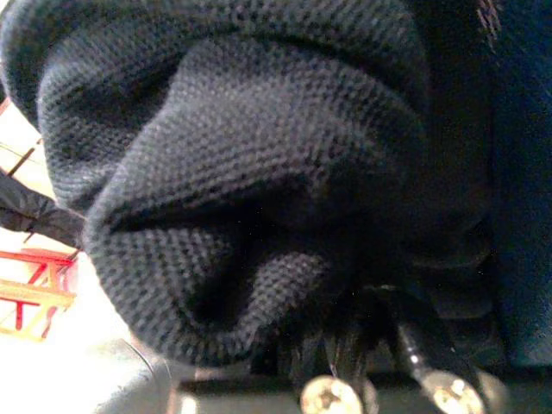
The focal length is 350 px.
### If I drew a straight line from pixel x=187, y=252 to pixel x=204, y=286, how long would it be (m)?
Around 0.006 meters, point to point.

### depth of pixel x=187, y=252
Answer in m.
0.051 meters or so.

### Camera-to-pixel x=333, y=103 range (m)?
Looks like 0.050 meters.

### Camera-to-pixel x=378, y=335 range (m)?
Close to 0.063 meters.

